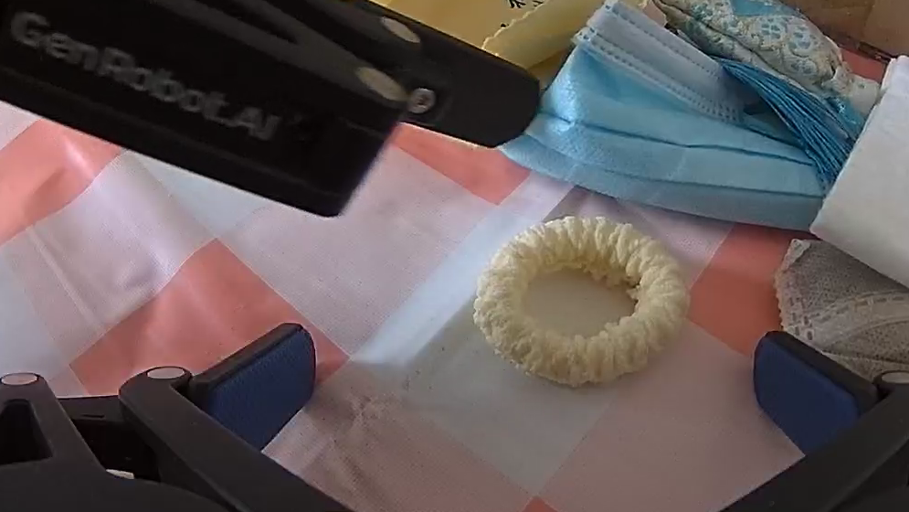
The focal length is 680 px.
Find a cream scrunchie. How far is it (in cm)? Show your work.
Pixel: (607, 250)
Opposite edges: (503, 248), (658, 351)
Size in the image = √((658 − 503)² + (351 − 248)²) = 186 px
True size ≈ 4.4 cm
Depth = focal length × true size / size in the image = 680 × 4.4 / 186 = 16.1 cm
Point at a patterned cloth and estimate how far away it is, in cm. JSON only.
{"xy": [84, 261], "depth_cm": 16.5}
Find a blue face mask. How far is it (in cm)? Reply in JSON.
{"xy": [642, 117], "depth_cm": 16.5}
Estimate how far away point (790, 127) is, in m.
0.179
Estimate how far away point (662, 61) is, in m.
0.170
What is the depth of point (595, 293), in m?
0.162
